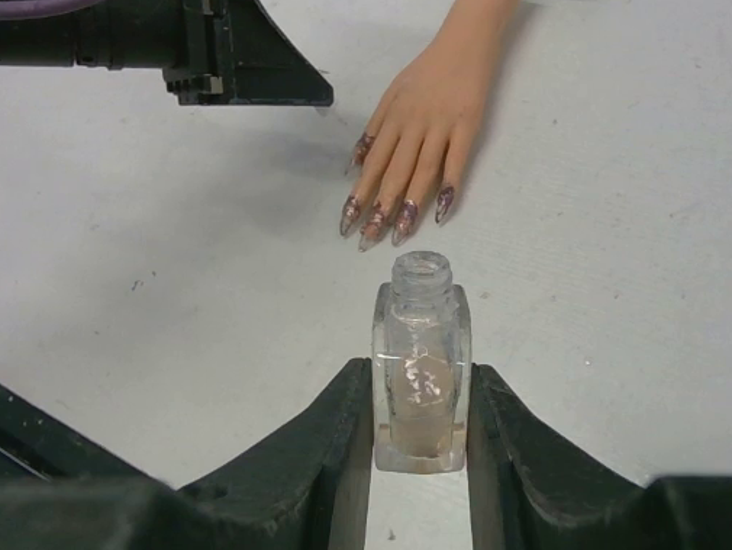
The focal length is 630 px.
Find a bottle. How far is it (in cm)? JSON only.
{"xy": [421, 319], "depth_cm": 12.4}
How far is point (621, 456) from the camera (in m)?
0.341
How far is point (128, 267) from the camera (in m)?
0.487
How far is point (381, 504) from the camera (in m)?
0.359
